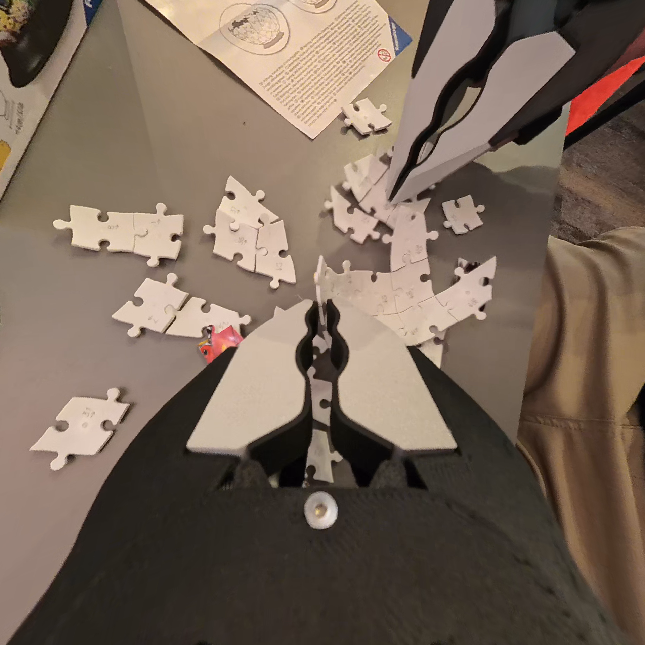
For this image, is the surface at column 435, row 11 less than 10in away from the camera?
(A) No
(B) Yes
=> B
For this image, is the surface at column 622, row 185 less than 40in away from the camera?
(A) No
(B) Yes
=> A
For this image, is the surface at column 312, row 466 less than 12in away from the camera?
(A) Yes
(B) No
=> A
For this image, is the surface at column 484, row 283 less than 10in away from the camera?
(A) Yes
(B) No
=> A
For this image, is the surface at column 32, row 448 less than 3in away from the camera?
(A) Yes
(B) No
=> B
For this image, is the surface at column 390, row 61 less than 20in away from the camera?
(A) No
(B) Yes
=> B
